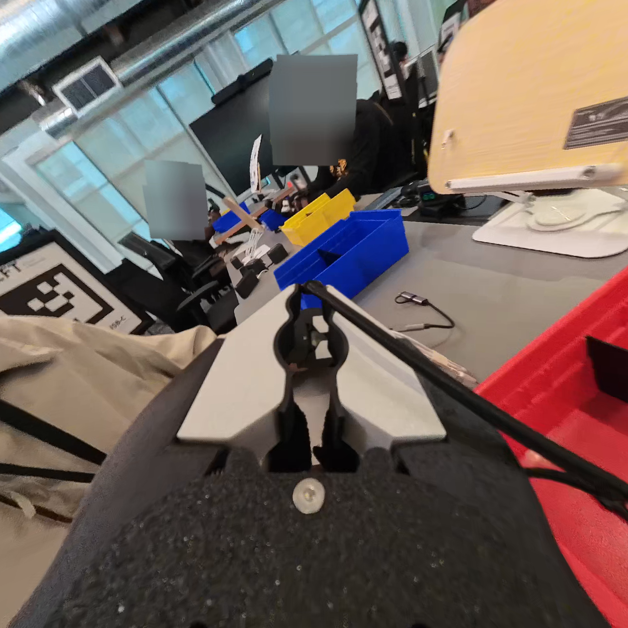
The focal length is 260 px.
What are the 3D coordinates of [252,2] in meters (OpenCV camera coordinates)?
(-0.838, -4.238, 3.581)

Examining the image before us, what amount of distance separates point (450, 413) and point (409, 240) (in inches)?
26.08

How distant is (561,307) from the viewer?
1.080ft

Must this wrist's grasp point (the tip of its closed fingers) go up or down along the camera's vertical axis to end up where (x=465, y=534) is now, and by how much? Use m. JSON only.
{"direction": "down", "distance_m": 0.053}

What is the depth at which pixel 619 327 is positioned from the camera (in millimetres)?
230

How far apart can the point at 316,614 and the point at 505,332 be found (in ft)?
1.299

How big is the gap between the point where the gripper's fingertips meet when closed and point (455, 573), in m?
0.127

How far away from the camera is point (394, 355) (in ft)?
0.267

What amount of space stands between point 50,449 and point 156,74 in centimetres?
520.7

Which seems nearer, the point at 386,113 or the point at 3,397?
the point at 3,397

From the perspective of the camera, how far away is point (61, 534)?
24.8 cm

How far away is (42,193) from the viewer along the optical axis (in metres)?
4.015

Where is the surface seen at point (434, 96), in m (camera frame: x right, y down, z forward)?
(1.010, -1.818, 2.207)

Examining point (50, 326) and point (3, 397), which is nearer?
point (3, 397)

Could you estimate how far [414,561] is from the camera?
1.65 inches

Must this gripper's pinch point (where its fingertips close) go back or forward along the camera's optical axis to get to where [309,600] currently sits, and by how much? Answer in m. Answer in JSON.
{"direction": "back", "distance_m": 0.114}

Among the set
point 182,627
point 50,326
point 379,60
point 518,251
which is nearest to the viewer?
point 182,627

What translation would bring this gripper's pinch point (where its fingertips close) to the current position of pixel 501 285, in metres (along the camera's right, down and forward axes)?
(0.289, -0.028, 0.252)

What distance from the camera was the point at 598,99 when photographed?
0.931ft

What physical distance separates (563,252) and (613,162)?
134mm

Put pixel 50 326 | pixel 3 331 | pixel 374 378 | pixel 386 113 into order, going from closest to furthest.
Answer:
pixel 374 378, pixel 3 331, pixel 50 326, pixel 386 113

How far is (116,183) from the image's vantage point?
173.12 inches

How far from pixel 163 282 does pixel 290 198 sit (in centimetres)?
93.9

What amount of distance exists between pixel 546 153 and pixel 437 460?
1.473 ft

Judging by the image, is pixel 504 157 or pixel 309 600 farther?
pixel 504 157

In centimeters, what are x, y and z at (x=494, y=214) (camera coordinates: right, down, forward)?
(37.8, -20.8, 55.1)

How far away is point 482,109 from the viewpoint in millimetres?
396
